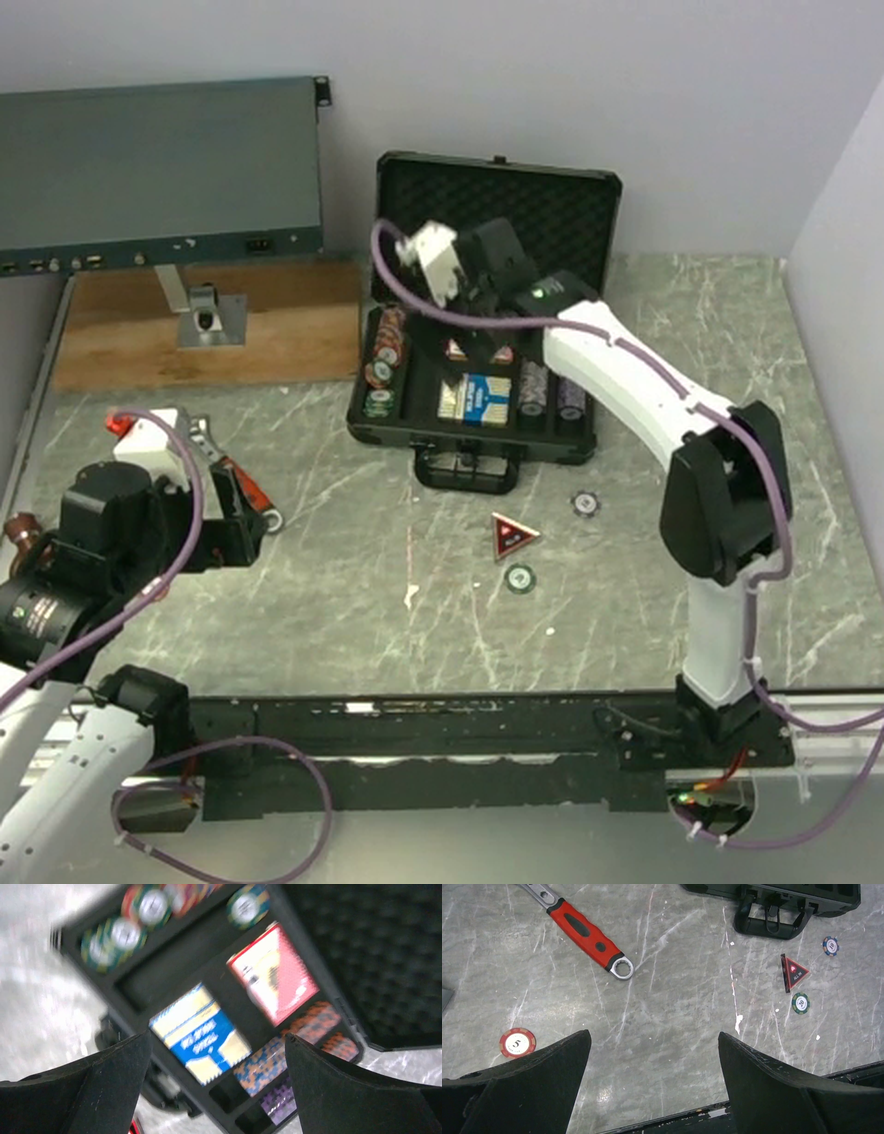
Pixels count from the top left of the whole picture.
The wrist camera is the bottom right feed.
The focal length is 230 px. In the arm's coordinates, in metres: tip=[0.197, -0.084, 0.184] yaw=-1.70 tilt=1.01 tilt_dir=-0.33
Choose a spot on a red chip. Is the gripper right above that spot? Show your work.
Red chip: pixel (517, 1043)
Where the gripper would land: (619, 1033)
Error right in the picture ≈ -0.126 m
Error up in the picture ≈ -0.013 m
Picture right, in the arm's axes = (cos(yaw), sin(yaw)) = (cos(-1.70), sin(-1.70)) = (-0.129, -0.992)
Picture up, in the arm's axes = (-sin(yaw), cos(yaw)) = (0.992, -0.129)
Move = error right × picture right + error up × picture up = -0.126 × (-0.129, -0.992) + (-0.013) × (0.992, -0.129) = (0.003, 0.127) m
Goal = tip + move = (0.197, -0.084) + (0.003, 0.127) = (0.200, 0.043) m
Length of the move = √(0.003² + 0.127²) = 0.127 m
Lined up (within 0.02 m)? 0.127 ≥ 0.02, so no
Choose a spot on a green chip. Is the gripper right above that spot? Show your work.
Green chip: pixel (800, 1002)
Where the gripper would land: (619, 1033)
Error right in the picture ≈ 0.324 m
Error up in the picture ≈ 0.056 m
Picture right, in the arm's axes = (cos(yaw), sin(yaw)) = (cos(-1.70), sin(-1.70)) = (-0.129, -0.992)
Picture up, in the arm's axes = (-sin(yaw), cos(yaw)) = (0.992, -0.129)
Move = error right × picture right + error up × picture up = 0.324 × (-0.129, -0.992) + 0.056 × (0.992, -0.129) = (0.014, -0.329) m
Goal = tip + move = (0.197, -0.084) + (0.014, -0.329) = (0.211, -0.413) m
Length of the move = √(0.014² + (-0.329)²) = 0.329 m
Lined up (within 0.02 m)? 0.329 ≥ 0.02, so no
